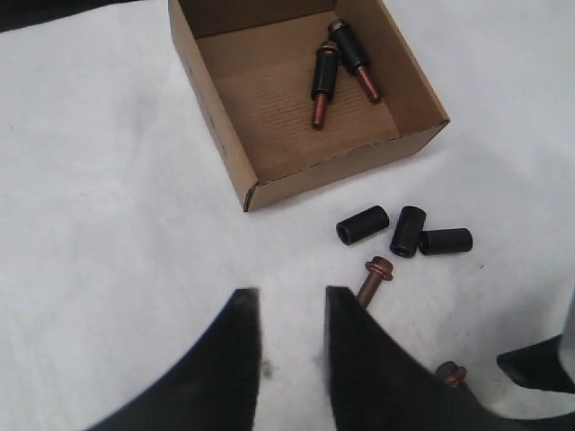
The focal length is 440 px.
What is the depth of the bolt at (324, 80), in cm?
35.6
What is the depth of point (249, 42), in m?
0.358
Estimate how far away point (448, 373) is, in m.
0.290
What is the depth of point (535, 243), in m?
0.341
